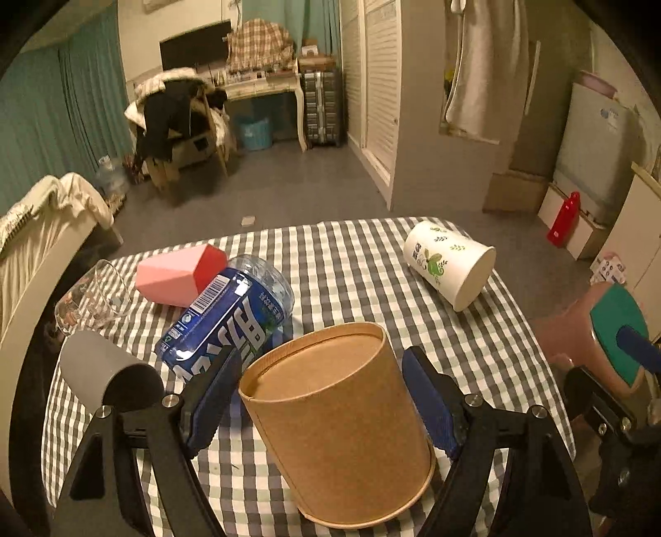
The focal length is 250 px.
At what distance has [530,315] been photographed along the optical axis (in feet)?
2.679

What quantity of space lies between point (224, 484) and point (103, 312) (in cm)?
27.1

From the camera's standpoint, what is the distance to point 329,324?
9.25 inches

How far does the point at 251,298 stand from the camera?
0.179 meters

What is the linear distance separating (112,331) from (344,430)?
0.302 meters

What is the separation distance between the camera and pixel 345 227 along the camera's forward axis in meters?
0.332

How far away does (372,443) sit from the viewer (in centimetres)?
8.5

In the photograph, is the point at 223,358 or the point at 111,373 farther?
the point at 111,373

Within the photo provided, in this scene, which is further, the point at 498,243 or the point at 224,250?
the point at 498,243

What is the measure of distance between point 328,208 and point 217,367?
136.9 cm

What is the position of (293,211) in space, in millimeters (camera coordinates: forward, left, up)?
(1377, 155, 397)

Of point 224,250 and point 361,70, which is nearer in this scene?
point 224,250

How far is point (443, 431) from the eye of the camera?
6.3 centimetres

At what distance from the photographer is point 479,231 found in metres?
1.181

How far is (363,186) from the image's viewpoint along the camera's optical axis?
154.7cm

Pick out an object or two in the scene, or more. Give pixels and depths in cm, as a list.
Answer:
- brown paper cup [341, 421]: 8.2 cm
- grey-and-white checked tablecloth [355, 273]: 27.8 cm

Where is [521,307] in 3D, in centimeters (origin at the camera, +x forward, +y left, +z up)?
(84.9, -86.8, -10.5)

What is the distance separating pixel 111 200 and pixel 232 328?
256.2cm
